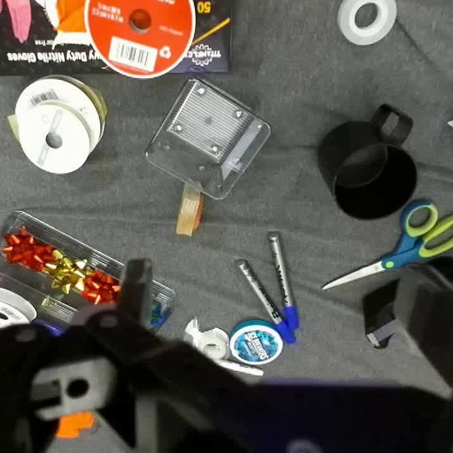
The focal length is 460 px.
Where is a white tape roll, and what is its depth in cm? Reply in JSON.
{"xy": [367, 35], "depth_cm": 48.3}
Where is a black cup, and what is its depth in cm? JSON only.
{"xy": [367, 167], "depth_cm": 54.9}
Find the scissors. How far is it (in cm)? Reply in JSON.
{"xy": [412, 249], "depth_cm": 61.4}
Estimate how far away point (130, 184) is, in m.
0.60
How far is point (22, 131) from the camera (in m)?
0.53
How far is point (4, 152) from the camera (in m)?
0.59
